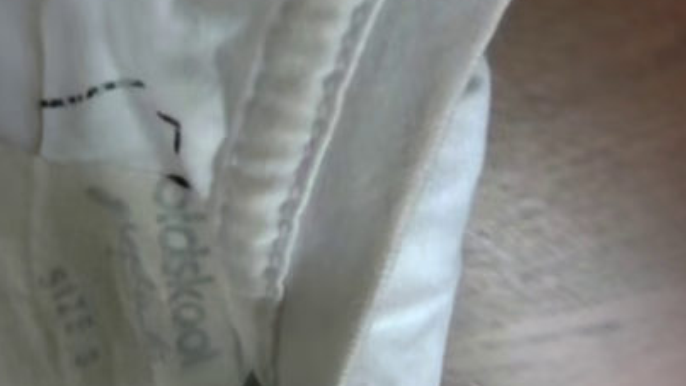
(1) Between the point at (467, 385) and the point at (36, 33), what's closest to the camera?
Solution: The point at (36, 33)
(2) Range to the point at (484, 313)? In centimeters, please.
Solution: 17.8 centimetres
(3) I want to know how far the point at (448, 225) is from the camera. In centimeters, please.
Solution: 15.3 centimetres
